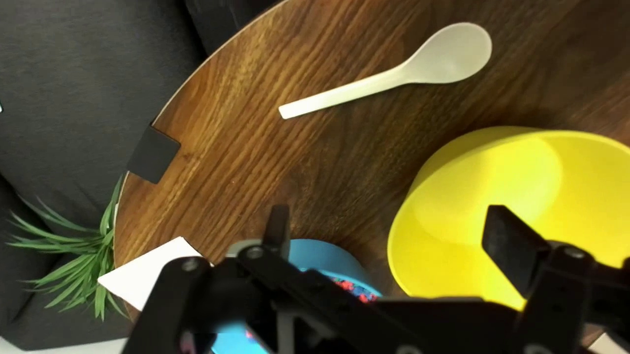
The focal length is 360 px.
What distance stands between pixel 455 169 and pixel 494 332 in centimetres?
22.4

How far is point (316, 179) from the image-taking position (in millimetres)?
304

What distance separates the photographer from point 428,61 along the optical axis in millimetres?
235

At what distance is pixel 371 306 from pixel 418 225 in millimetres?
249

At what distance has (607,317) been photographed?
4.46 inches

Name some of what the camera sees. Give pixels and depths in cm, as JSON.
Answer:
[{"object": "white spoon", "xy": [386, 80], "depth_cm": 24.4}]

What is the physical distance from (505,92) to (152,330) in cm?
26.2

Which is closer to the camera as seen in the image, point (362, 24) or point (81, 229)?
point (362, 24)

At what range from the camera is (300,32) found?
0.780 feet

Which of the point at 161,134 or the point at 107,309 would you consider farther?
the point at 107,309

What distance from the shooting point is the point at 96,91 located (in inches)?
37.90

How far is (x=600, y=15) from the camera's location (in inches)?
8.94

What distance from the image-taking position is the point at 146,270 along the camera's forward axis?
374mm

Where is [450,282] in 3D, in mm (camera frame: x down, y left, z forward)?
(89, -113, 308)

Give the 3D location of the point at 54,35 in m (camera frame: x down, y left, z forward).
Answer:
(-0.351, 0.643, 0.881)

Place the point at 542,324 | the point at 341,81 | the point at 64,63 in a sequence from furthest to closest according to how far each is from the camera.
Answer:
the point at 64,63
the point at 341,81
the point at 542,324

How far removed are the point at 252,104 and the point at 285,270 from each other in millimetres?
188

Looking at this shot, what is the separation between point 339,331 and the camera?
77 mm
